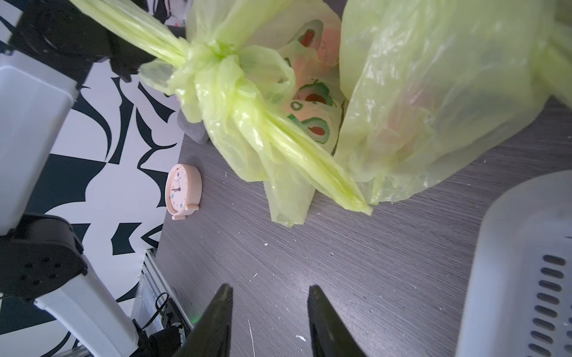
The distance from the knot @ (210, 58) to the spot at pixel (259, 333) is 0.378 meters.
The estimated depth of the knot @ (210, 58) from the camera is 0.131 meters.
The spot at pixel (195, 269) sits 0.483 meters from the camera.
